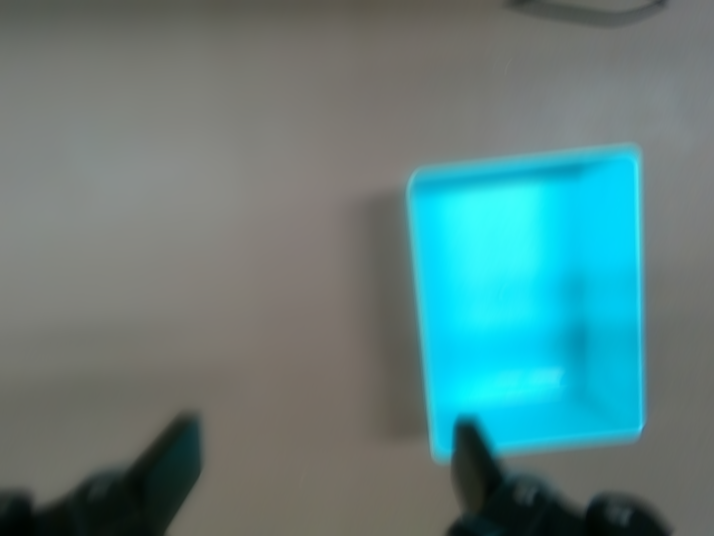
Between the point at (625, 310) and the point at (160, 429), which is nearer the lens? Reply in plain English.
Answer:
The nearer one is the point at (625, 310).
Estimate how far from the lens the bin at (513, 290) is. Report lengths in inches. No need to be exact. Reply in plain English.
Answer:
Approximately 23 in.
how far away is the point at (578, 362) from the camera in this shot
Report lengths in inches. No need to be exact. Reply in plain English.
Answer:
Around 23 in.
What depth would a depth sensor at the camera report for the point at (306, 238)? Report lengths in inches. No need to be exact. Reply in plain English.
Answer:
22 in, roughly.
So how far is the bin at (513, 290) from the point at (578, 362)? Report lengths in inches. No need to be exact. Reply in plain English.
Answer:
Somewhere around 5 in.
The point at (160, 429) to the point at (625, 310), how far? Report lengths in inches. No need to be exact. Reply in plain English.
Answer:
That's roughly 24 in.
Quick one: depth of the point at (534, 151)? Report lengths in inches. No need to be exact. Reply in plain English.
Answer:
22 in from the camera.
